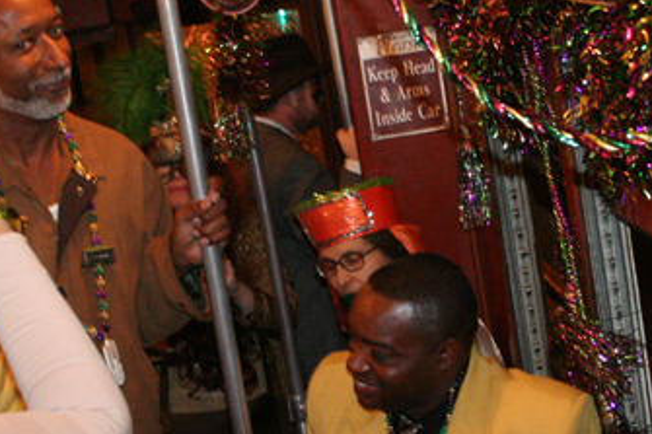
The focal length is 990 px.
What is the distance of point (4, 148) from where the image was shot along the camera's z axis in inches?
115

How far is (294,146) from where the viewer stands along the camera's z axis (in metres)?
4.00

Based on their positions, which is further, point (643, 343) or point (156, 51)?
point (156, 51)

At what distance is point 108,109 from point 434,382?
3.11 meters

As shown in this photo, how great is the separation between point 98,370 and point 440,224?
311 centimetres

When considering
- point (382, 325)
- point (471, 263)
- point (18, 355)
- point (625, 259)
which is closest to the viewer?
point (18, 355)

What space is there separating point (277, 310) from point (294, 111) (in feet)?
3.67

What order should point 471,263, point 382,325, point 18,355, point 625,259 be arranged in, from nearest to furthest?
point 18,355 → point 382,325 → point 625,259 → point 471,263

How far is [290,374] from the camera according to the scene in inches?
130

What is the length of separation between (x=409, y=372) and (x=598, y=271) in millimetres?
887

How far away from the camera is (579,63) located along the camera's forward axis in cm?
172

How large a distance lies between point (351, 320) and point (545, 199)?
1.32m

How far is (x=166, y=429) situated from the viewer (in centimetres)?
410

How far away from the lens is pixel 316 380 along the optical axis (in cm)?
264

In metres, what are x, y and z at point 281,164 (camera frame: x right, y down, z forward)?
(-0.18, -0.21, 3.91)

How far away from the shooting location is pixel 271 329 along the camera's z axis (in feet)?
12.5

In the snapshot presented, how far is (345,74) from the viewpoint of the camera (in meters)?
4.23

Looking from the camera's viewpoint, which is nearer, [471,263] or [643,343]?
[643,343]

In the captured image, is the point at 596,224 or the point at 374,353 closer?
the point at 374,353

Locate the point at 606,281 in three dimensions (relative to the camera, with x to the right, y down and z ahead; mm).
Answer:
(822, 183, 2929)

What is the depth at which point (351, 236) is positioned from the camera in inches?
119

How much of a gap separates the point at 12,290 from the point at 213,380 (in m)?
2.63

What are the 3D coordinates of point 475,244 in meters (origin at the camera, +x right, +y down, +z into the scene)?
(0.65, 0.11, 4.34)
